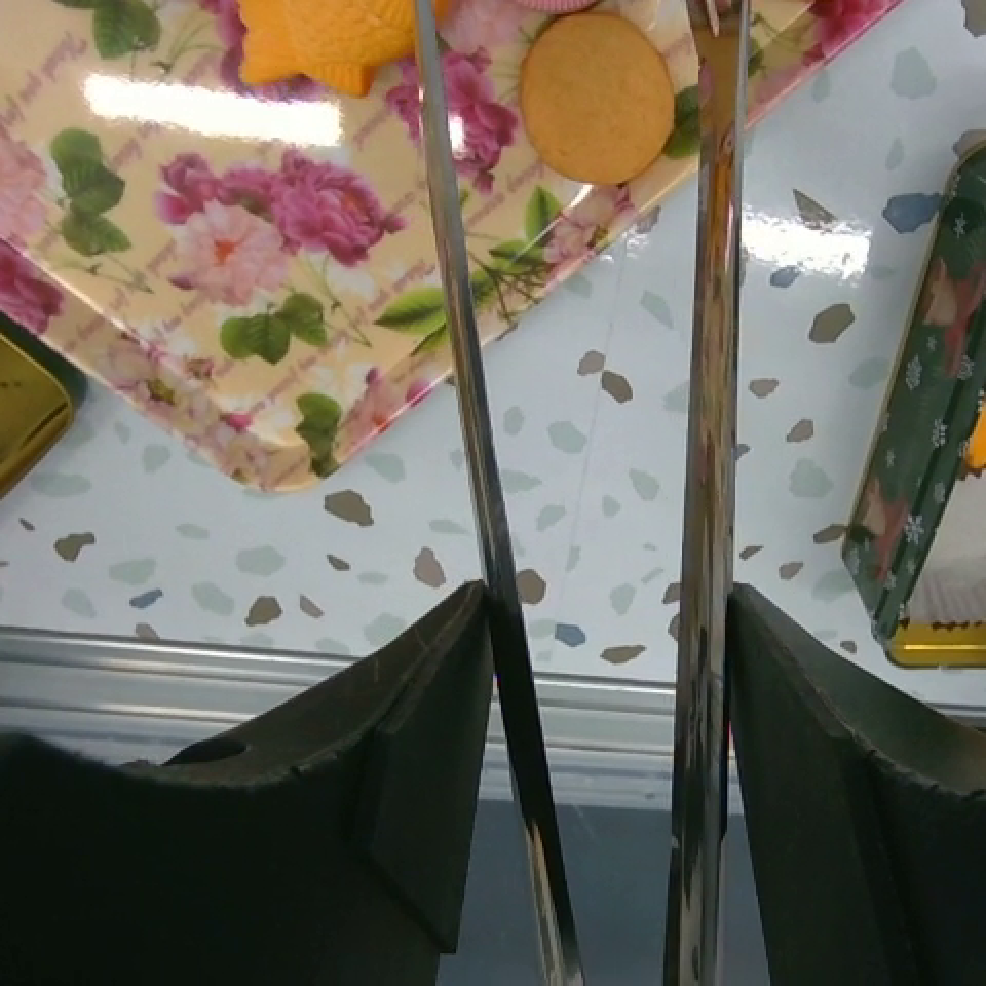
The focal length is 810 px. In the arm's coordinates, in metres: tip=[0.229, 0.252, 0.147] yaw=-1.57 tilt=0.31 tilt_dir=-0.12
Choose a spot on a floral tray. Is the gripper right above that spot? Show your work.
Floral tray: at (214, 241)
Going straight down, the gripper lands at: (595, 331)
Offset right in the image: about -0.113 m
Offset up in the image: about 0.033 m
Image right, in the arm's axes = (cos(yaw), sin(yaw)) = (cos(-1.57), sin(-1.57)) = (0.001, -1.000)
Image up, in the arm's axes = (-sin(yaw), cos(yaw)) = (1.000, 0.001)
Move = offset right * image right + offset up * image up = -0.113 * (0.001, -1.000) + 0.033 * (1.000, 0.001) = (0.033, 0.113) m
Target = tip + move = (0.229, 0.252) + (0.033, 0.113) = (0.262, 0.365) m
Distance to move = sqrt(0.033^2 + 0.113^2) = 0.118 m
Lined up (within 0.02 m)? 0.118 >= 0.02, so no
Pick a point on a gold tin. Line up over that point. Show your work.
Gold tin: at (9, 391)
Going straight down, the gripper lands at: (595, 331)
Offset right in the image: about -0.196 m
Offset up in the image: about -0.016 m
Image right, in the arm's axes = (cos(yaw), sin(yaw)) = (cos(-1.57), sin(-1.57)) = (0.001, -1.000)
Image up, in the arm's axes = (-sin(yaw), cos(yaw)) = (1.000, 0.001)
Move = offset right * image right + offset up * image up = -0.196 * (0.001, -1.000) + (-0.016) * (1.000, 0.001) = (-0.016, 0.196) m
Target = tip + move = (0.229, 0.252) + (-0.016, 0.196) = (0.213, 0.448) m
Distance to move = sqrt((-0.016)^2 + 0.196^2) = 0.197 m
Lined up before moving (within 0.02 m)? 0.197 >= 0.02, so no
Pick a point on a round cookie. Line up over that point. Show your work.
Round cookie: at (596, 87)
Going straight down, the gripper lands at: (595, 331)
Offset right in the image: about 0.001 m
Offset up in the image: about 0.074 m
Image right, in the arm's axes = (cos(yaw), sin(yaw)) = (cos(-1.57), sin(-1.57)) = (0.001, -1.000)
Image up, in the arm's axes = (-sin(yaw), cos(yaw)) = (1.000, 0.001)
Move = offset right * image right + offset up * image up = 0.001 * (0.001, -1.000) + 0.074 * (1.000, 0.001) = (0.074, -0.001) m
Target = tip + move = (0.229, 0.252) + (0.074, -0.001) = (0.303, 0.251) m
Distance to move = sqrt(0.074^2 + (-0.001)^2) = 0.074 m
Lined up before moving (within 0.02 m)? 0.074 >= 0.02, so no
